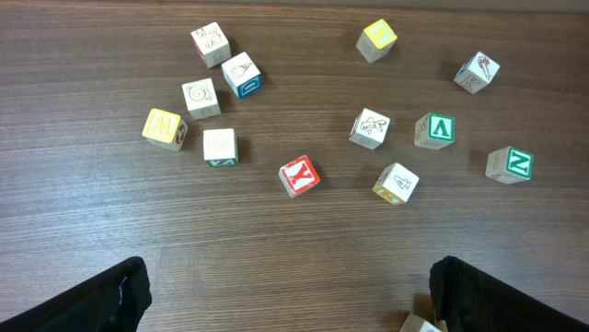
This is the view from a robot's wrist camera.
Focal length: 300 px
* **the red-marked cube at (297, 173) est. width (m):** 0.032
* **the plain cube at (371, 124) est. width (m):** 0.034
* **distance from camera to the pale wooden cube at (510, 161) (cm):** 31.6
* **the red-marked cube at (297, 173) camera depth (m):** 0.291
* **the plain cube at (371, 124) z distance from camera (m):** 0.310
